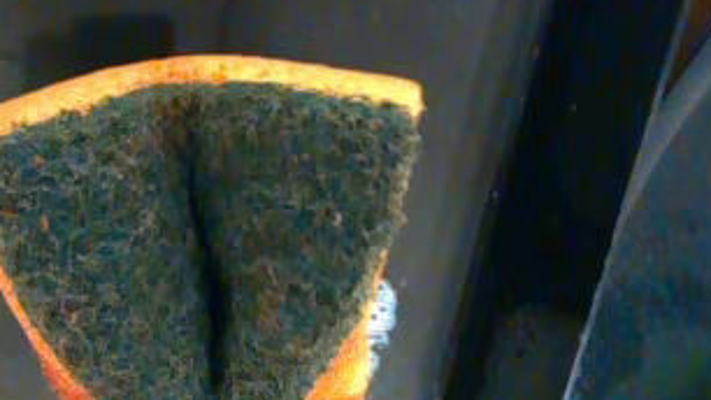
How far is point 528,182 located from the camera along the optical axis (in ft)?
0.576

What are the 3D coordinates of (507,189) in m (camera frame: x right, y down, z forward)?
(0.033, -0.002, 0.179)

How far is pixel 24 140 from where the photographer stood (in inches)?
2.87

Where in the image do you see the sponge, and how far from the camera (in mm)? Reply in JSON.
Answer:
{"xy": [70, 256], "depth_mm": 75}

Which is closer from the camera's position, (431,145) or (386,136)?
(386,136)

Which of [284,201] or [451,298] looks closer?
[284,201]

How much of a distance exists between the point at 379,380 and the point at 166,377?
4.28 inches

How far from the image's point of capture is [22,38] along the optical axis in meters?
0.141

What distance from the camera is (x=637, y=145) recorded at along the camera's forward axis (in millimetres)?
154

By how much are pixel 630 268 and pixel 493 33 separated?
0.066 metres

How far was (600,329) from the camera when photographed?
19.6cm

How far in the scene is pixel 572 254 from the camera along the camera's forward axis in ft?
0.539

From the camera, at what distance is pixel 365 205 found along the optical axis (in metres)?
0.083

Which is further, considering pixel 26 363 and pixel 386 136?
pixel 26 363

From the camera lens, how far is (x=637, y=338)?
20.1 cm

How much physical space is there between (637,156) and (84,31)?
0.110 metres

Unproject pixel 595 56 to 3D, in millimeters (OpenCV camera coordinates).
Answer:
(48, -30, 166)
